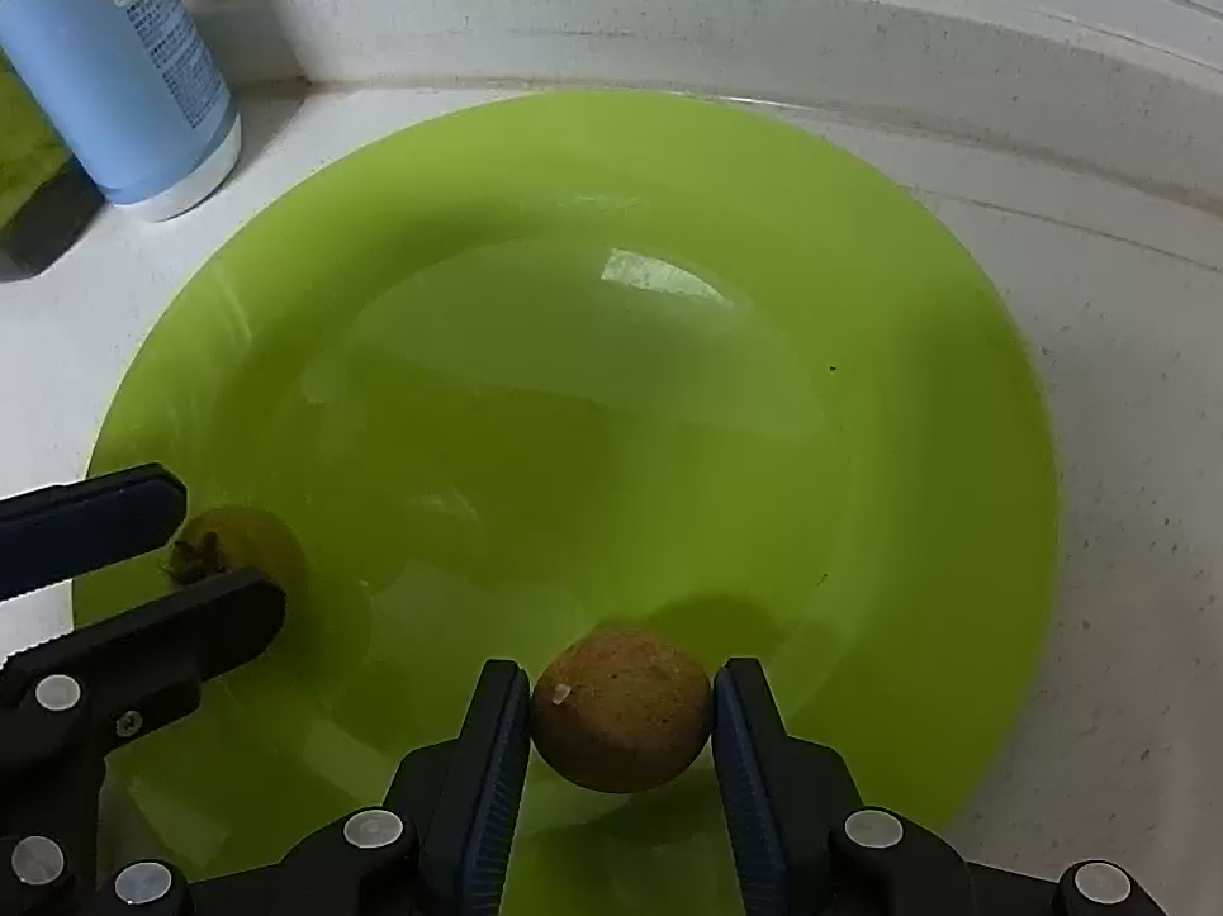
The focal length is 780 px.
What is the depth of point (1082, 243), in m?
0.187
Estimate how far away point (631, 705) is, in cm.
10.8
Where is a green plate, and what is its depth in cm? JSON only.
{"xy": [927, 311], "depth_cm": 15.9}
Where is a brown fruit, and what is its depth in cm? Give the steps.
Pixel: (622, 703)
Opposite edges: (559, 774), (685, 649)
Span in pixels = √((685 - 559)² + (774 - 649)²) = 177 px
True span ≈ 2.7 cm
Distance from the camera = focal length · true span / span in pixels = 780 · 2.7 / 177 = 11.9 cm
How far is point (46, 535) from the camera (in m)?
0.115
